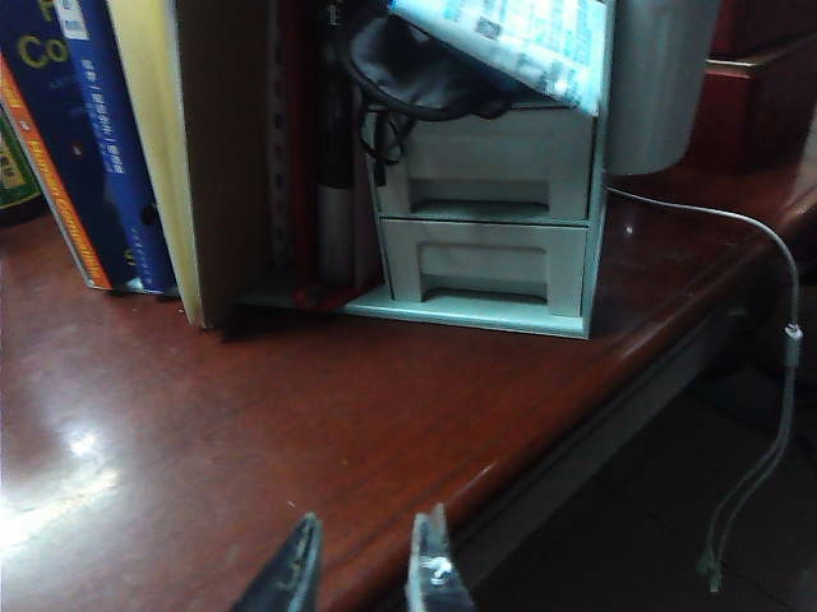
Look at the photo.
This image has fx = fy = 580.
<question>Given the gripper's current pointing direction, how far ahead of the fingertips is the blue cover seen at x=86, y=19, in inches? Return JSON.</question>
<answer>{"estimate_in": 10.7}</answer>
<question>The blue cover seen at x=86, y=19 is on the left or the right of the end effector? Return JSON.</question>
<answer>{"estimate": "left"}</answer>
